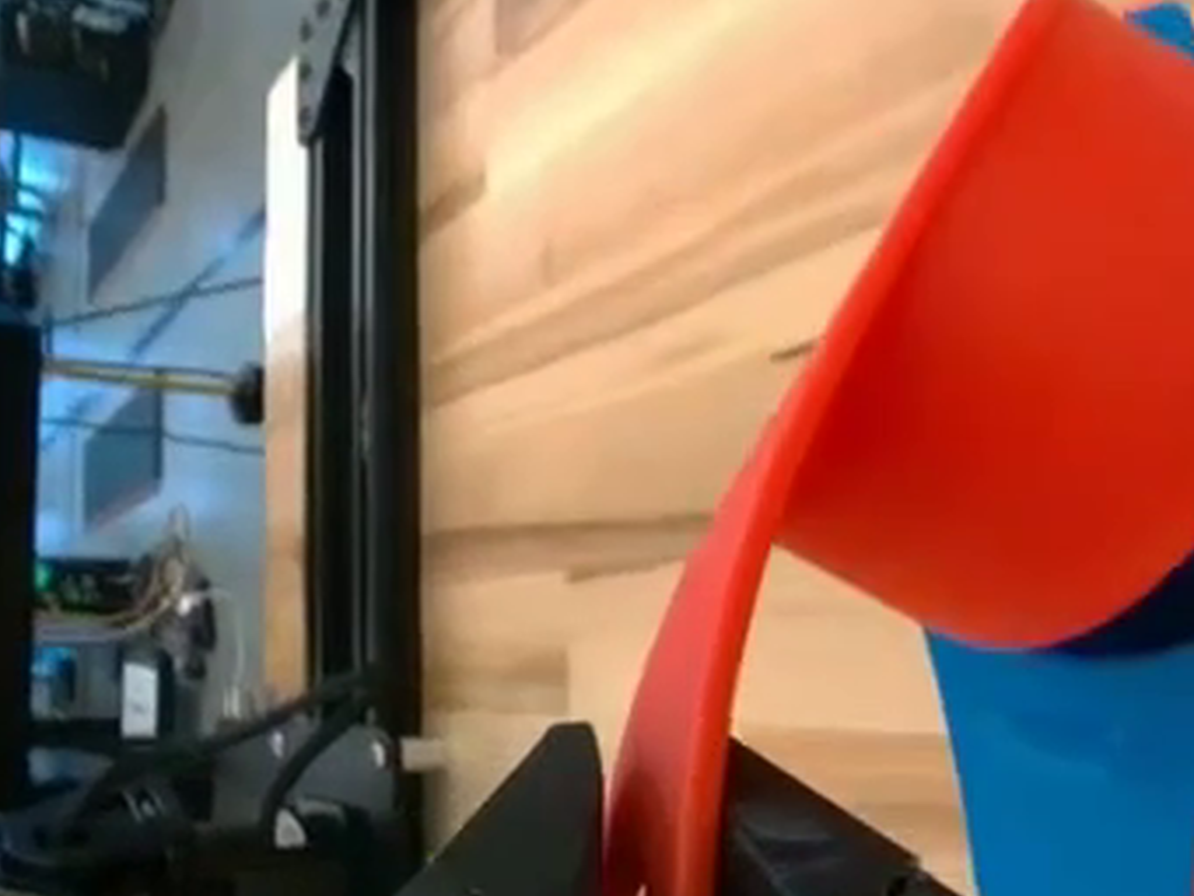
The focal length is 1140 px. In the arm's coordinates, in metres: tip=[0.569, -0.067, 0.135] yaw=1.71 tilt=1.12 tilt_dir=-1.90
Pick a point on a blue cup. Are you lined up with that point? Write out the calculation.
Blue cup: at (1073, 813)
Spot straight below the gripper: (1102, 737)
Gap right in the picture ≈ -0.004 m
Gap up in the picture ≈ -0.009 m
Picture right, in the arm's axes = (cos(yaw), sin(yaw)) = (cos(1.71), sin(1.71)) = (-0.139, 0.990)
Picture up, in the arm's axes = (-sin(yaw), cos(yaw)) = (-0.990, -0.139)
Move = gap right × picture right + gap up × picture up = -0.004 × (-0.139, 0.990) + (-0.009) × (-0.990, -0.139) = (0.009, -0.003) m
New position = tip + move = (0.569, -0.067) + (0.009, -0.003) = (0.578, -0.070) m
Length of the move = √(0.009² + (-0.003)²) = 0.009 m
Lined up (within 0.02 m)? 0.009 < 0.02, so yes
